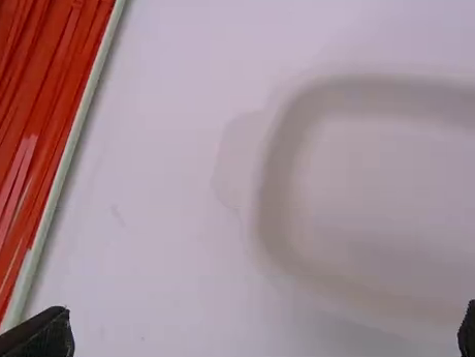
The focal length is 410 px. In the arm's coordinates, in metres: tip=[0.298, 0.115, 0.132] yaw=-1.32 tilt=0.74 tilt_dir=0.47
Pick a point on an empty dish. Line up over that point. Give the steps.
Empty dish: at (401, 205)
Where the gripper would land: (317, 305)
Error right in the picture: about 0.051 m
Error up in the picture: about 0.059 m
Picture right, in the arm's axes = (cos(yaw), sin(yaw)) = (cos(-1.32), sin(-1.32)) = (0.248, -0.969)
Picture up, in the arm's axes = (-sin(yaw), cos(yaw)) = (0.969, 0.248)
Move = error right * picture right + error up * picture up = 0.051 * (0.248, -0.969) + 0.059 * (0.969, 0.248) = (0.070, -0.035) m
Target = tip + move = (0.298, 0.115) + (0.070, -0.035) = (0.368, 0.080) m
Length of the move = sqrt(0.070^2 + (-0.035)^2) = 0.078 m
Lined up to begin with (within 0.02 m)? 0.078 >= 0.02, so no
